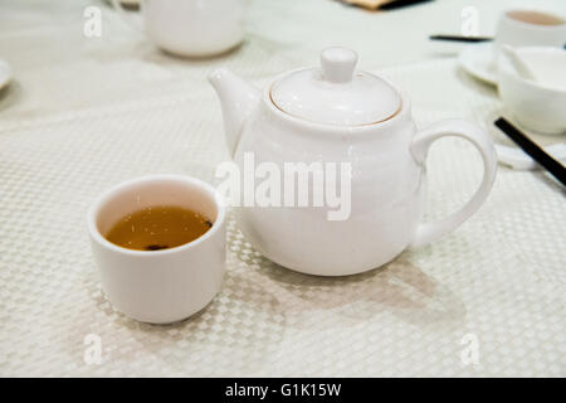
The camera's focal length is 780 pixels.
At its longest, the teapot lid measures roughly 8 cm.
Seen from the camera, the white plate near (479, 62) lies at a depth of 78 cm.
Of the black chopstick near (460, 38) and the white teapot near (350, 141), the one nearer the lens is the white teapot.
